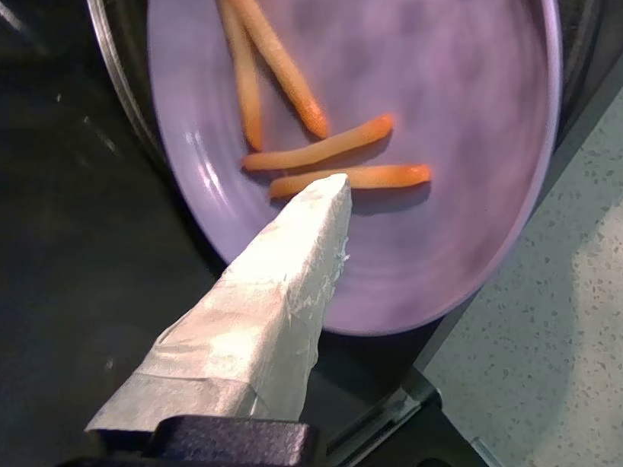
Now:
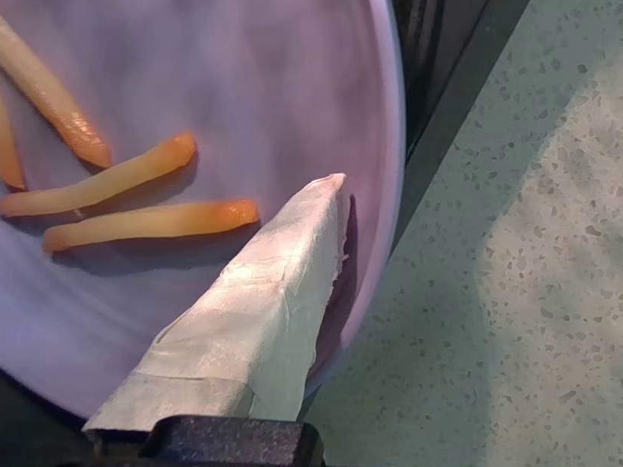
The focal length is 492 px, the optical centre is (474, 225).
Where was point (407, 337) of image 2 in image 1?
[520, 304]
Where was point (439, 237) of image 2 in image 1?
[558, 222]
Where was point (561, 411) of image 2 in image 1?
out of view
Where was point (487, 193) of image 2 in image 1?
[603, 187]
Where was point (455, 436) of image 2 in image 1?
[551, 395]
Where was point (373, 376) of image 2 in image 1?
[486, 336]
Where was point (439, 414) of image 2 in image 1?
[540, 374]
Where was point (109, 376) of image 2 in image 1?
hidden
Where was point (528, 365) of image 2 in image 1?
out of view
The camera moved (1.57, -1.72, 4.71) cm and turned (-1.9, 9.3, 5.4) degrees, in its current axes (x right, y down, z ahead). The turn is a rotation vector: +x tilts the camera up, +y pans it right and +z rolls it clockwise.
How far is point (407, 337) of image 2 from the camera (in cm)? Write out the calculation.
Same point in image 1: (520, 304)
Lens distortion: small
Without the rotation = (520, 304) rotated by (1.9, -9.3, -5.4) degrees = (446, 286)
Disparity in y = 286 − 337 = -51 px
Pixels from centre = 286 − 225 = 61 px
Depth = (focal length × move down − pixels from centre × move ahead) / disparity = (492 × (-1.72) − 61 × 4.71) / (-51) = (-846.24 − 287.31) / (-51) = -1133.55 / (-51) = 22.2 cm
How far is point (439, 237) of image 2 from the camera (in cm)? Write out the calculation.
Same point in image 1: (558, 222)
Lens distortion: small
Without the rotation = (558, 222) rotated by (1.9, -9.3, -5.4) degrees = (476, 202)
Disparity in x = 476 − 439 = 37 px
Pixels from centre = 476 − 474 = 2 px
Depth = (focal length × move right − pixels from centre × move ahead) / disparity = (492 × 1.57 − 2 × 4.71) / 37 = (772.44 − 9.42) / 37 = 763.02 / 37 = 20.6 cm
